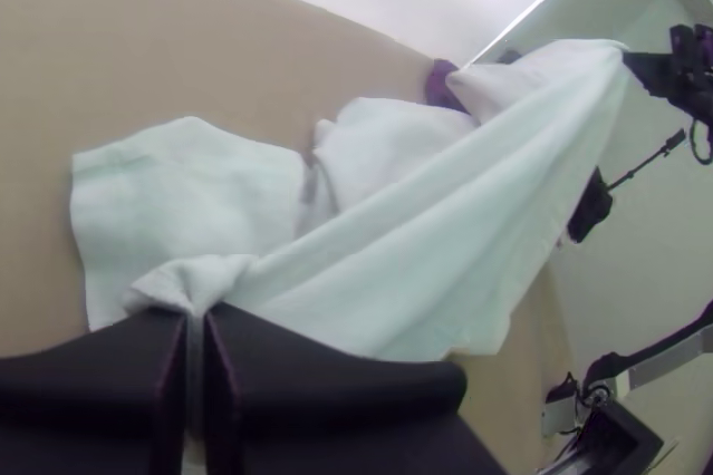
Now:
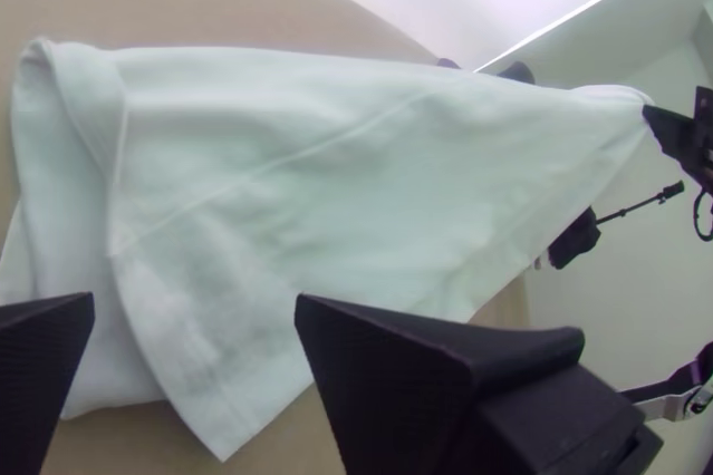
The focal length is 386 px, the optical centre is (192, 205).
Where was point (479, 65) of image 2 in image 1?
[473, 56]
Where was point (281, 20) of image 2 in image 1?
[284, 47]
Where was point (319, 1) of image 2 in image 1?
[314, 23]
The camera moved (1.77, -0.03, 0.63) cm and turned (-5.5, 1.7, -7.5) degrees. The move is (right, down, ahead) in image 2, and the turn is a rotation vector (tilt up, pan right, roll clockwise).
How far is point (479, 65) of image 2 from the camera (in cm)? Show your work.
In image 1: (473, 56)
Lens distortion: too large to triangulate
Depth by eye: about 83.7 cm
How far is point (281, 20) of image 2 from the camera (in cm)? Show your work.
In image 1: (284, 47)
Lens distortion: too large to triangulate
Depth by eye: about 33.7 cm
